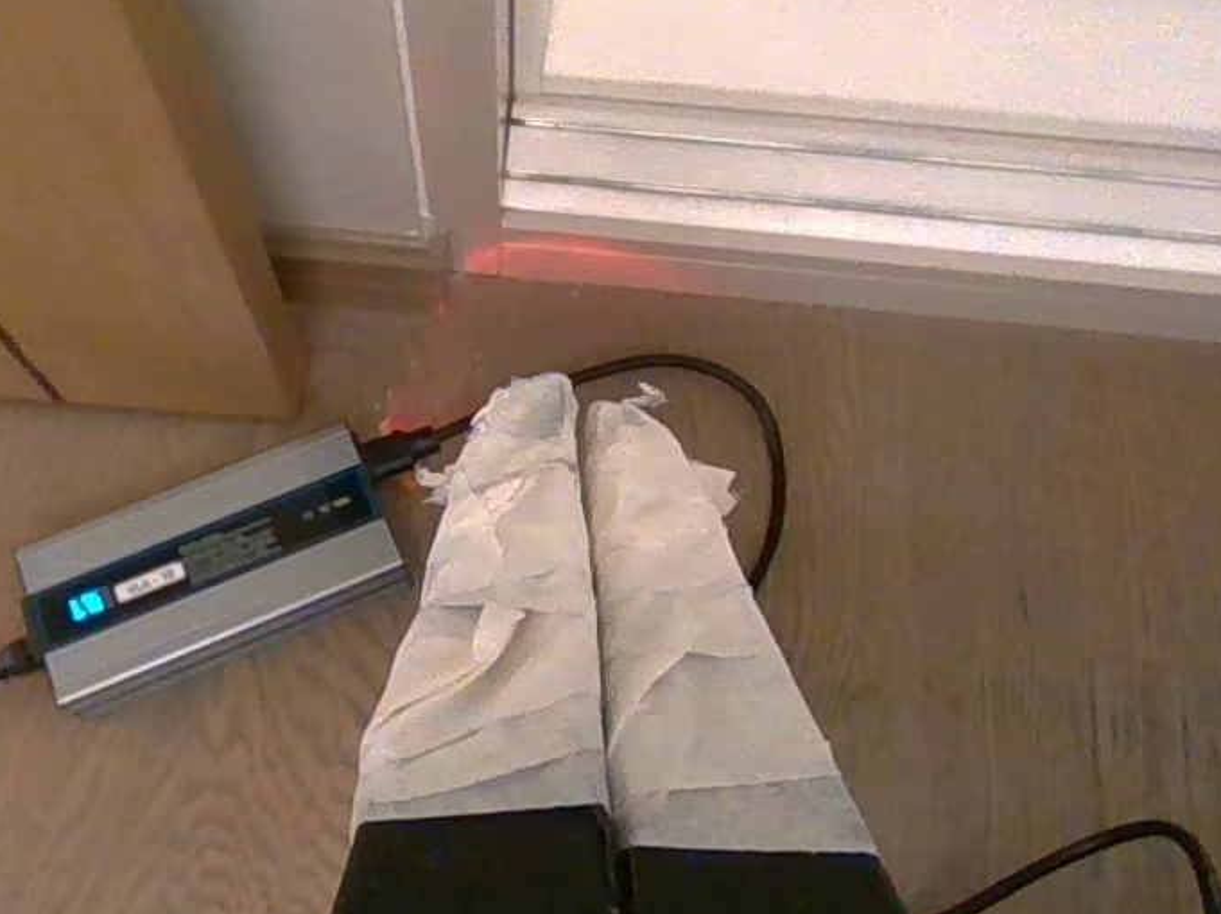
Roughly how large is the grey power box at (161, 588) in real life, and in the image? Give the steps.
Real size ≈ 22.1 cm
Edges: (30, 641), (377, 503)
Apparent size = √((377 - 30)² + (641 - 503)²) = 373 px
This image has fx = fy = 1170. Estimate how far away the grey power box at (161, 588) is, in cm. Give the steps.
Distance from the camera = focal length · real size / apparent size = 1170 · 22.1 / 373 = 69.3 cm
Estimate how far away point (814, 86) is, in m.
0.780
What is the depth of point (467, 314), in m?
0.819
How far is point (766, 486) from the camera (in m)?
0.763
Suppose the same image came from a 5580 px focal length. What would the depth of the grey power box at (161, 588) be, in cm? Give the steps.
Distance from the camera = focal length · real size / apparent size = 5580 · 22.1 / 373 = 330.6 cm
